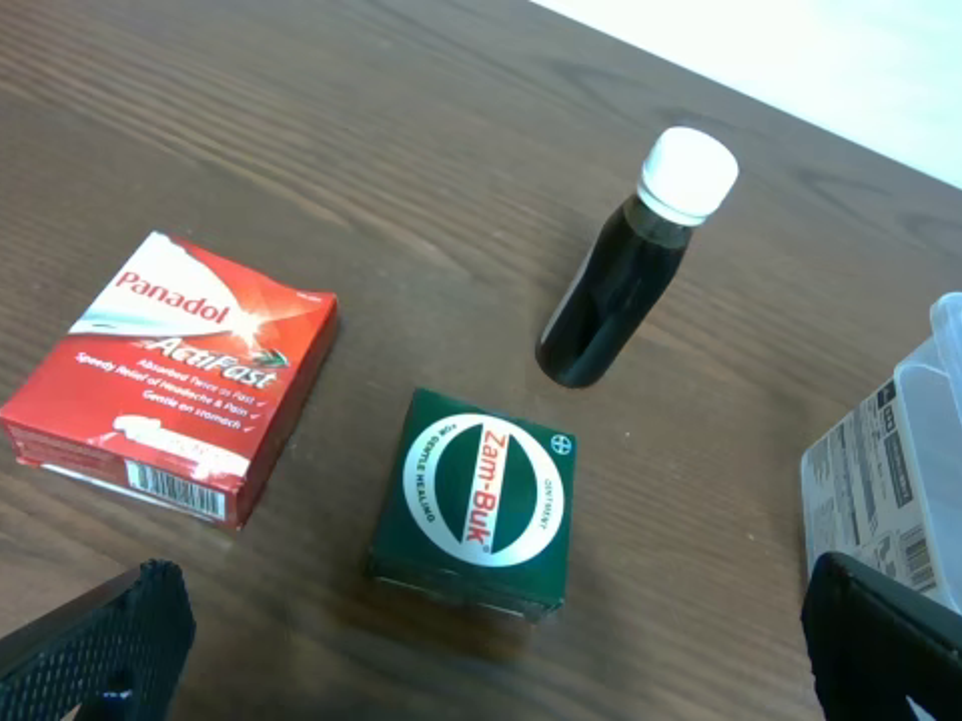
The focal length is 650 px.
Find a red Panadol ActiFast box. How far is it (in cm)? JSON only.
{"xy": [173, 371], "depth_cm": 20.4}
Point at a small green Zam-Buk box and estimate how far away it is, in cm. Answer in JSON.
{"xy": [482, 501], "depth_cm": 21.3}
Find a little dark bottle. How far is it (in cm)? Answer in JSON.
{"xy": [614, 291], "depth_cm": 24.5}
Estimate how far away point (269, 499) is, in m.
0.219
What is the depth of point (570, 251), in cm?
34.7
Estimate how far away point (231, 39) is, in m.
0.378
